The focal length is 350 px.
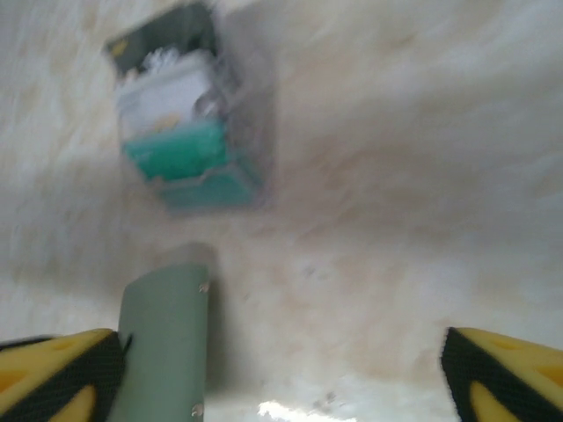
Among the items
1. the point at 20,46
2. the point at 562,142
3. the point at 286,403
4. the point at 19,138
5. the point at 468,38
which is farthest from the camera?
the point at 20,46

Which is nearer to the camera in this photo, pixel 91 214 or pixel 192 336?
pixel 192 336

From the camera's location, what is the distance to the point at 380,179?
8.00 inches

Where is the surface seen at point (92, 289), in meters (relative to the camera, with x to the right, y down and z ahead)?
(-0.182, 0.072, 0.330)

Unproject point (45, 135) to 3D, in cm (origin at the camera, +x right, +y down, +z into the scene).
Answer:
(-29.6, -9.9, 42.9)

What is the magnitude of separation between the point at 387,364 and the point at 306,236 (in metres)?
0.086

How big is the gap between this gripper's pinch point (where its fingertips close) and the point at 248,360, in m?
0.152

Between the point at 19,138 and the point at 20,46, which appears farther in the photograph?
the point at 20,46

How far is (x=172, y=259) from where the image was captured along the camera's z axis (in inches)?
11.06

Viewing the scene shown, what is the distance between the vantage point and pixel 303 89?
241 millimetres

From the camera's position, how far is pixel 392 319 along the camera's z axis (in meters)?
0.188

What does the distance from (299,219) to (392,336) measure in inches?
3.51

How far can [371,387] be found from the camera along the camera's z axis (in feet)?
0.616

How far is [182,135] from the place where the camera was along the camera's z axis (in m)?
0.218

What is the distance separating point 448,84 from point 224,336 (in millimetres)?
213

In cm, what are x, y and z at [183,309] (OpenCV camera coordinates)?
(-6.2, 6.0, 21.9)

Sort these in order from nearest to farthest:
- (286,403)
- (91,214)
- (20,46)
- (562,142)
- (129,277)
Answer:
(562,142) < (286,403) < (129,277) < (91,214) < (20,46)

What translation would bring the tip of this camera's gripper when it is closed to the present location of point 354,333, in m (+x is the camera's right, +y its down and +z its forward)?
(0.041, 0.033, 0.104)

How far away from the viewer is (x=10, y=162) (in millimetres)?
468

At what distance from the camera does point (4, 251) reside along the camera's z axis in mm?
437

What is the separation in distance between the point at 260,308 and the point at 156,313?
6.7 cm

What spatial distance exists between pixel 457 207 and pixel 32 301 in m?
0.437

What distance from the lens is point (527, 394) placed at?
0.063m

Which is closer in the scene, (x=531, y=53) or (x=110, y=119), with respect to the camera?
(x=531, y=53)

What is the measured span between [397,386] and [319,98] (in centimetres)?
18.0

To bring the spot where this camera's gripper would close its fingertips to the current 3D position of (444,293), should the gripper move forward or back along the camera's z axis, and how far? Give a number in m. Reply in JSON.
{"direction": "forward", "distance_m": 0.084}

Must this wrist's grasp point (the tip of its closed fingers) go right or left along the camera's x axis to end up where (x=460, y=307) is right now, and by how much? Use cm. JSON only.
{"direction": "right", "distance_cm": 8.9}
